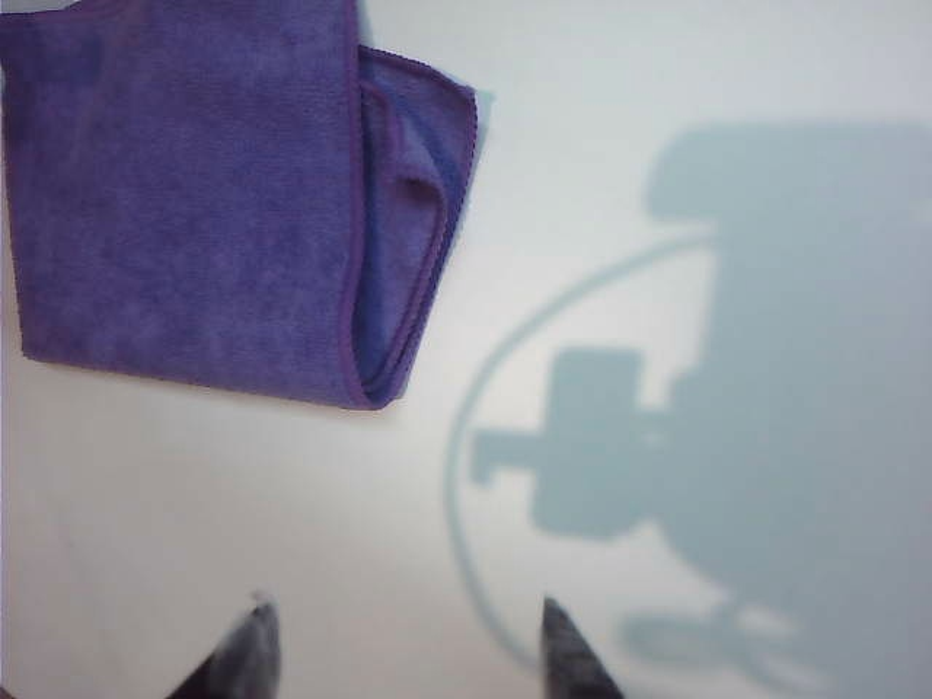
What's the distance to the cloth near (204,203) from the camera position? Its depth is about 10.0 inches.
